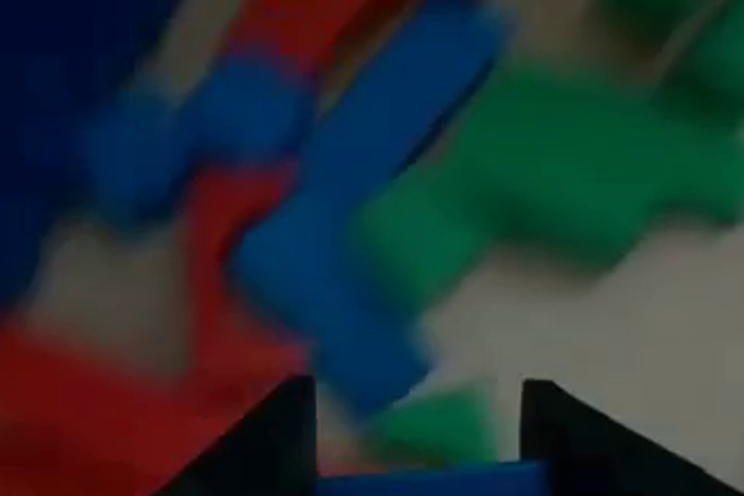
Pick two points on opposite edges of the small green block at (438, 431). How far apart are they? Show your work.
Real size: about 3.0 cm
Edge pixels: (372, 445), (488, 422)
Size in the image = sqrt((488 - 372)^2 + (445 - 422)^2) = 118 px
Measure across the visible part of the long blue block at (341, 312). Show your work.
Real size: about 6.1 cm
Edge pixels: (265, 220), (406, 389)
Size in the image = sqrt((406 - 265)^2 + (389 - 220)^2) = 220 px
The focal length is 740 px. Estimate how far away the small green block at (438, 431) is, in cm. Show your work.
Distance from the camera = focal length * real size / size in the image = 740 * 3.0 / 118 = 18.8 cm
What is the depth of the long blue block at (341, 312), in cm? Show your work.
Distance from the camera = focal length * real size / size in the image = 740 * 6.1 / 220 = 20.5 cm
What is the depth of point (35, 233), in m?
0.212
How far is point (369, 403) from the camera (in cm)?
20.6
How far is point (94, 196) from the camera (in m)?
0.207
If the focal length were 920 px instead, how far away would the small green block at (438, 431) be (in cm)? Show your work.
Distance from the camera = focal length * real size / size in the image = 920 * 3.0 / 118 = 23.4 cm
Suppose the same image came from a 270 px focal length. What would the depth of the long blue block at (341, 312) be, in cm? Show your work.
Distance from the camera = focal length * real size / size in the image = 270 * 6.1 / 220 = 7.5 cm
